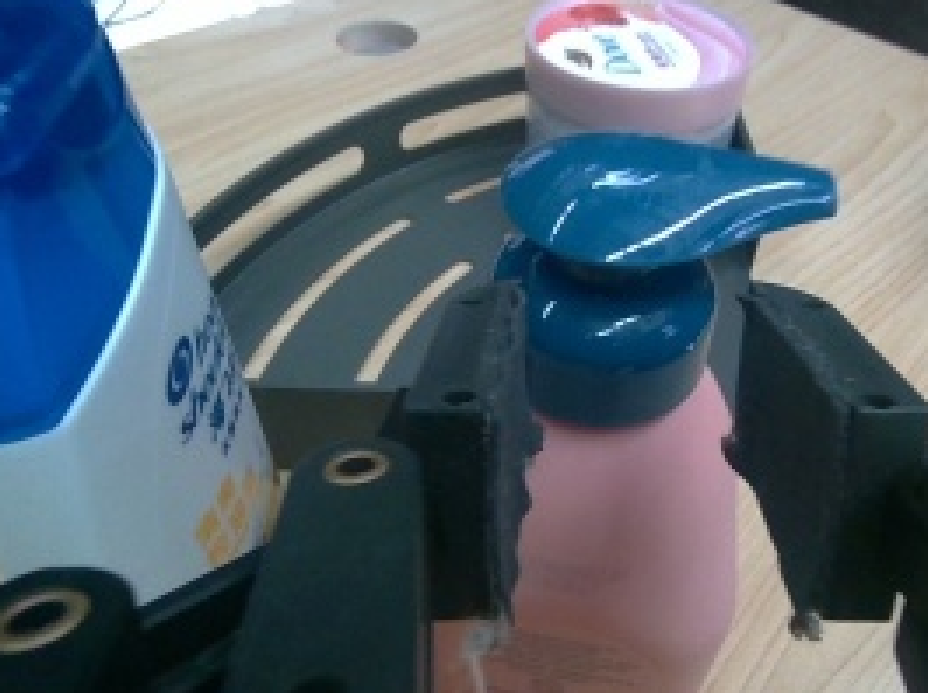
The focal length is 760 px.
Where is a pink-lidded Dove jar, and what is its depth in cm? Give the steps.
Location: (639, 57)
Edge pixels: (526, 65), (746, 69)
Size in the image = √((746 - 526)² + (69 - 65)²) = 220 px
True size ≈ 8.9 cm
Depth = focal length × true size / size in the image = 760 × 8.9 / 220 = 30.7 cm
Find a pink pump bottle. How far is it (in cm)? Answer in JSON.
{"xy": [628, 204], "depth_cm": 9.6}
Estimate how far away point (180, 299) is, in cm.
11.5
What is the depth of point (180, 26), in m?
1.788
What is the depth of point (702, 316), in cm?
11.0
